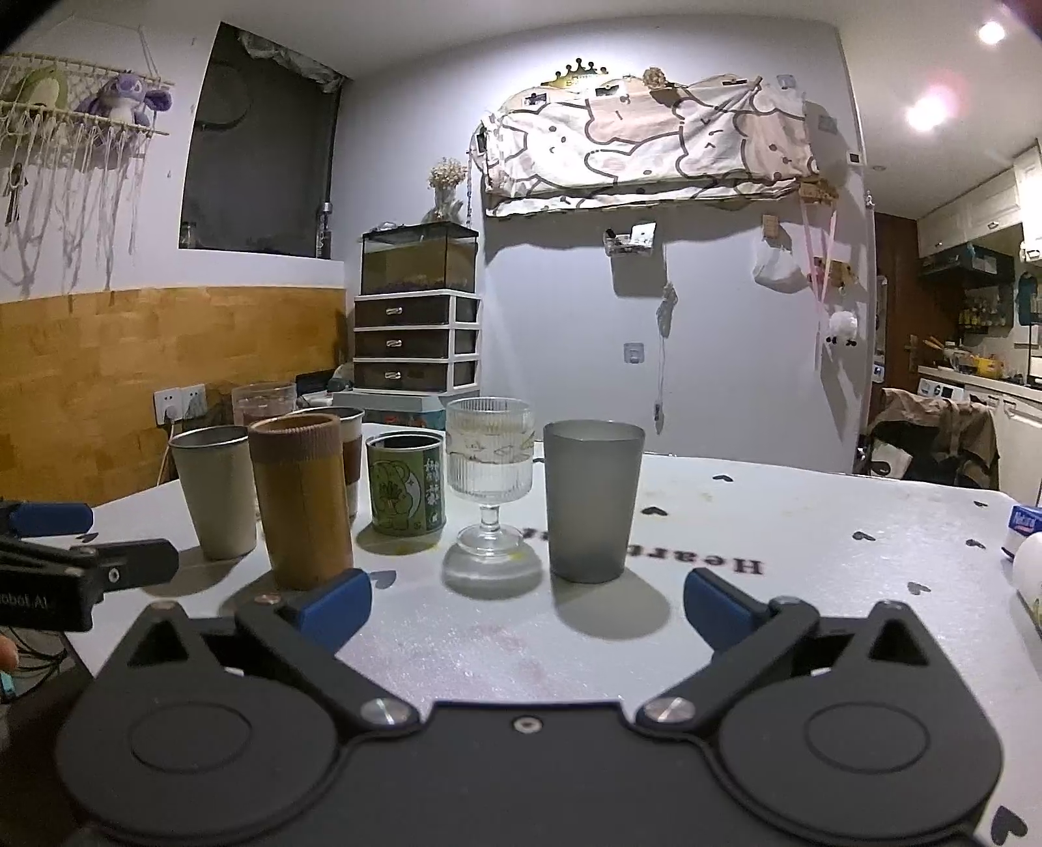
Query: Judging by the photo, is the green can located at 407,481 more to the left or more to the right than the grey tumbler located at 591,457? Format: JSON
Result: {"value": "left"}
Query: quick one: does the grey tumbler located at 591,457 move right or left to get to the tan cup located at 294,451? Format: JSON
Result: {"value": "left"}
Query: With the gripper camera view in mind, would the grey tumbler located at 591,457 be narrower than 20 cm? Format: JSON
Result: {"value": true}
